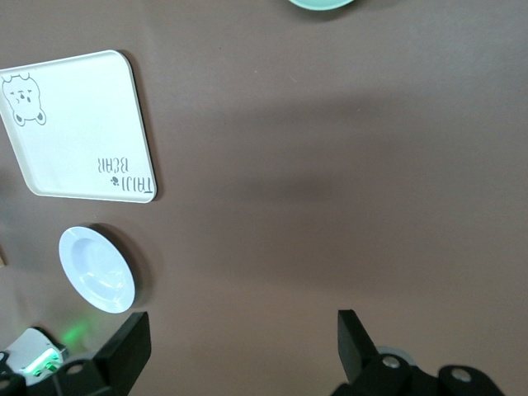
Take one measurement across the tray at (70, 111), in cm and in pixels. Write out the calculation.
Actual span ≈ 26.9 cm
Edge pixels: (61, 59), (87, 198)
Span in the image = √((87 - 61)² + (198 - 59)²) = 141 px
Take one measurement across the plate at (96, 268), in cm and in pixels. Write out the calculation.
Actual span ≈ 21.6 cm
Edge pixels: (69, 228), (124, 310)
Span in the image = √((124 - 69)² + (310 - 228)²) = 99 px
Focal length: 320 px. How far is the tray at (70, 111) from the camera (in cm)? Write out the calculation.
Distance = focal length × actual span / span in the image = 320 × 26.9 / 141 = 61.0 cm
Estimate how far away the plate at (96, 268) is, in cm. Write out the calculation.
Distance = focal length × actual span / span in the image = 320 × 21.6 / 99 = 69.8 cm
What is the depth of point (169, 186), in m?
0.578
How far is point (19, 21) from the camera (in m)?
0.583
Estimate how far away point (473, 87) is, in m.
0.354
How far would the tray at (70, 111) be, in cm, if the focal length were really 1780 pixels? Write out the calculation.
Distance = focal length × actual span / span in the image = 1780 × 26.9 / 141 = 339.6 cm
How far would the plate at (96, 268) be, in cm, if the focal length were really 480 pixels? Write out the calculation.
Distance = focal length × actual span / span in the image = 480 × 21.6 / 99 = 104.7 cm
